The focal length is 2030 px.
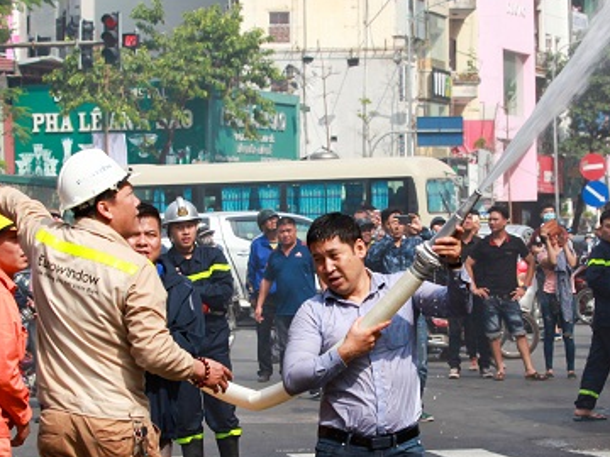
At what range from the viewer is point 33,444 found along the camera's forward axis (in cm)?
1823

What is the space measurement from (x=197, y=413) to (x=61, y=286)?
5.14 meters

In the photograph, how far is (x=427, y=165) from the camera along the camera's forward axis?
148 ft

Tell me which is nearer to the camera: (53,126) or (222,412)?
(222,412)

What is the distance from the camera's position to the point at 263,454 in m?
17.1

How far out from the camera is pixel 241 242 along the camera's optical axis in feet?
129

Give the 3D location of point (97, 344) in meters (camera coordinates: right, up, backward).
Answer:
(-0.75, -0.42, -7.41)

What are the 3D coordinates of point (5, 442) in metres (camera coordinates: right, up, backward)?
(-1.19, -0.86, -8.20)

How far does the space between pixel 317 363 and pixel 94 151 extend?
3.83 ft

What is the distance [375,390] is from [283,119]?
211 ft

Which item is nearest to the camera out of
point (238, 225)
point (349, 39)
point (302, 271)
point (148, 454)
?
point (148, 454)

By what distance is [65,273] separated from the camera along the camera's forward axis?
7.42 meters

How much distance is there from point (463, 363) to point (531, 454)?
37.9 ft

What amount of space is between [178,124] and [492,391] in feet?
141

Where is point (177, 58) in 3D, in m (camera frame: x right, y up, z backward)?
(-3.98, 5.31, -63.94)

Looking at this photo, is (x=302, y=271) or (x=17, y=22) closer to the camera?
(x=302, y=271)

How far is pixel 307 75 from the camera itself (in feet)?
244

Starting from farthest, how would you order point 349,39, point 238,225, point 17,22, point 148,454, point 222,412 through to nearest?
1. point 349,39
2. point 17,22
3. point 238,225
4. point 222,412
5. point 148,454

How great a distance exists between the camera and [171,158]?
6766cm

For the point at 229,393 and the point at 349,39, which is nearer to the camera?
the point at 229,393

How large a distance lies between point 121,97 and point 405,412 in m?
55.8

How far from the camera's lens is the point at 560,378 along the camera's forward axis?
24.9 meters

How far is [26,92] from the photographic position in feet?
221
